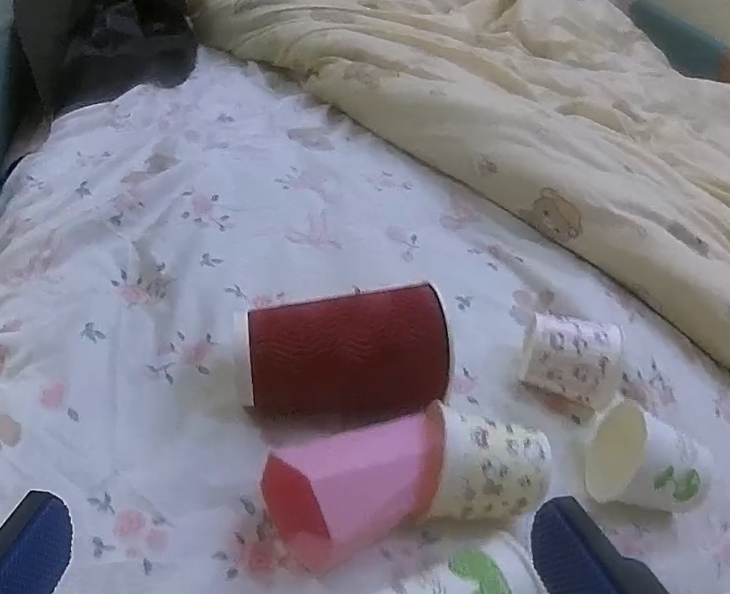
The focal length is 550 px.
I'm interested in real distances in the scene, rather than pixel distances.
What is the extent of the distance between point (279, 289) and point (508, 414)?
20.1 centimetres

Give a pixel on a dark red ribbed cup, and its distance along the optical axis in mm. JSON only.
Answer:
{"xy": [349, 361], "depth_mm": 314}

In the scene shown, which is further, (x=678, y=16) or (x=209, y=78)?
(x=678, y=16)

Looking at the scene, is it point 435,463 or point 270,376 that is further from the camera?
point 270,376

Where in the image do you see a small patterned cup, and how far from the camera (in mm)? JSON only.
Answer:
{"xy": [570, 351], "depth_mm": 381}

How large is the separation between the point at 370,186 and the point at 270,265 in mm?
173

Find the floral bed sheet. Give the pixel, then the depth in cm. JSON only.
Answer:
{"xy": [137, 235], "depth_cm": 43.2}

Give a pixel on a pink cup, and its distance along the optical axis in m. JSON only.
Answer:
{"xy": [349, 488], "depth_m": 0.252}

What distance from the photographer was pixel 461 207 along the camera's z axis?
1.903 feet

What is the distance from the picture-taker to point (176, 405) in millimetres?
329

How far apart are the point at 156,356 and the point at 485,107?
1.472 feet

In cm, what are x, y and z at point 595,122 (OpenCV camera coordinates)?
(34.7, -26.1, 73.6)

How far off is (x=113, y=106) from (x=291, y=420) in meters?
0.46

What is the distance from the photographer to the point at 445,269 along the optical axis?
502 millimetres

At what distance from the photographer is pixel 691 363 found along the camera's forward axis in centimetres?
44.9

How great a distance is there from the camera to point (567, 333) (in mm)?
387

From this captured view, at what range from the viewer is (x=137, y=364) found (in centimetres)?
34.5

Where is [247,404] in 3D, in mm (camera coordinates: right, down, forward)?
(-72, 66, 326)

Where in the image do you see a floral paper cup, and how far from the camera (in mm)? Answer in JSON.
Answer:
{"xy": [490, 471], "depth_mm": 282}

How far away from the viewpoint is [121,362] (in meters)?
0.34

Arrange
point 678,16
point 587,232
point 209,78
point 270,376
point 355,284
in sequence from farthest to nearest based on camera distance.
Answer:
point 678,16, point 209,78, point 587,232, point 355,284, point 270,376

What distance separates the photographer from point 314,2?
2.505ft
